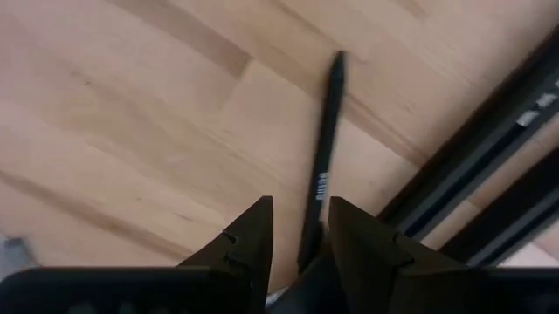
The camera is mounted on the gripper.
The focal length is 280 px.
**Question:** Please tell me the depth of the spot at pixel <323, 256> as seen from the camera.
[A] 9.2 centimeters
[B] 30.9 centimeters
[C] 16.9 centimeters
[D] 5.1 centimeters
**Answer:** [C] 16.9 centimeters

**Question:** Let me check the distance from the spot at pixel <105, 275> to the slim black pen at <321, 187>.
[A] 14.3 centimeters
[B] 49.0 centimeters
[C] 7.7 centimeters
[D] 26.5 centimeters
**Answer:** [A] 14.3 centimeters

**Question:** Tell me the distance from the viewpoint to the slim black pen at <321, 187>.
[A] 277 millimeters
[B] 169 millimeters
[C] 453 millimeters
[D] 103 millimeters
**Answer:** [B] 169 millimeters

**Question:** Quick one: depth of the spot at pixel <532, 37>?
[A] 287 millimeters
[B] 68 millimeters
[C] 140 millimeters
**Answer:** [C] 140 millimeters

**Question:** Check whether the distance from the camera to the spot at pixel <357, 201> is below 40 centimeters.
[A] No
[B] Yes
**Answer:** [B] Yes

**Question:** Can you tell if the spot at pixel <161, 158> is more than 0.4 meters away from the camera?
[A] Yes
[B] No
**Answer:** [B] No

